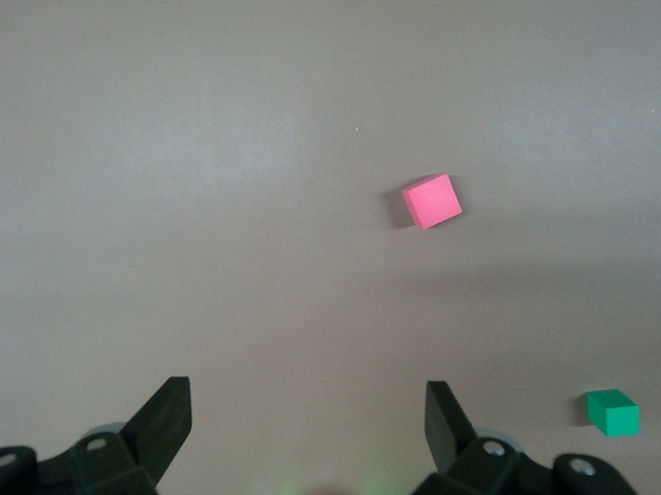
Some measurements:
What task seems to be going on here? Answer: A gripper seems to be getting ready to pick up or move small coloured blocks.
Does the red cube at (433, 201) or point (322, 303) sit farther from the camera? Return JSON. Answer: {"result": "point (322, 303)"}
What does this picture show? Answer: A pink cube and a green block sit on a plain grey surface, with two black gripper fingers reaching in from the bottom edge.
